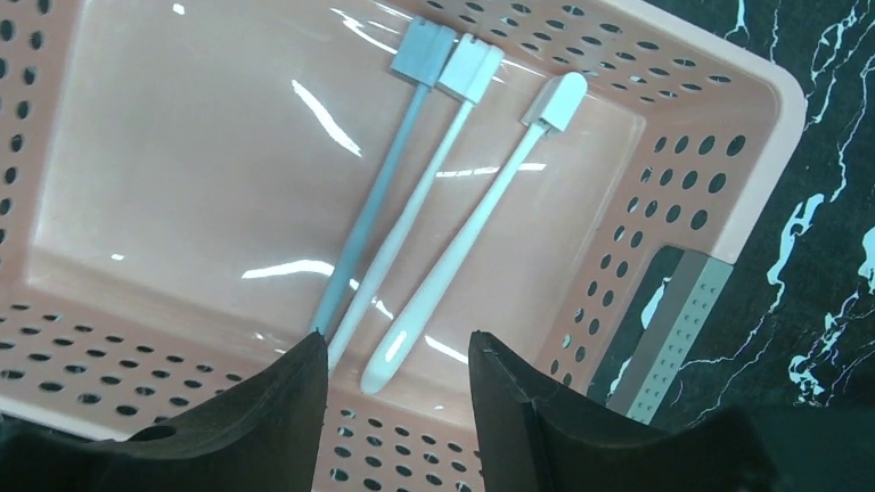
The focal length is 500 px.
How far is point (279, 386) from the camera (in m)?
0.097
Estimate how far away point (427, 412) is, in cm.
27.8
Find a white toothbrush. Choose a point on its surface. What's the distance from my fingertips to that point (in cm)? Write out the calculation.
Where the fingertips would meet: at (379, 336), depth: about 14.9 cm
White toothbrush: at (556, 103), depth: about 22.0 cm
Forward = object depth - fingertip depth = 22.0 - 14.9 = 7.1 cm
Right of the fingertips: about 7.5 cm
Down from the fingertips: about -9.6 cm
Total distance = sqrt(forward^2 + right^2 + down^2) = sqrt(7.1^2 + 7.5^2 + (-9.6)^2) = 14.1 cm
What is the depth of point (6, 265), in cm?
23.1
